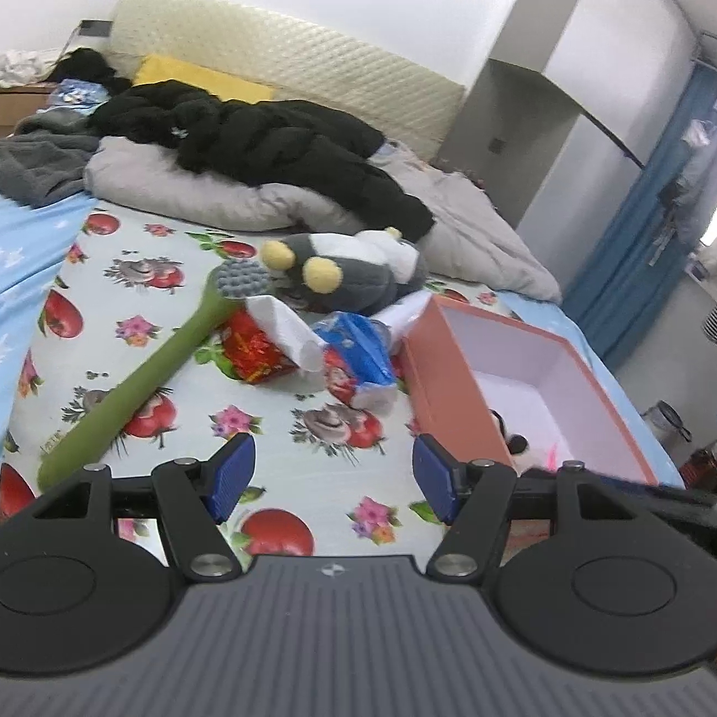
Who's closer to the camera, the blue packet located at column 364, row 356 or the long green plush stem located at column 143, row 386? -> The long green plush stem is closest.
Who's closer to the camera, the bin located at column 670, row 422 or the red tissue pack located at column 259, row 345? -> The red tissue pack is closest.
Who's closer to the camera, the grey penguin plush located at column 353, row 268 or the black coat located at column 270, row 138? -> The grey penguin plush is closest.
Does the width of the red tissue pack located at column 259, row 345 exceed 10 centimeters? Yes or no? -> no
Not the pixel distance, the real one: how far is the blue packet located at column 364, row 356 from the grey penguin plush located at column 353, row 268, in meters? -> roughly 0.139 meters
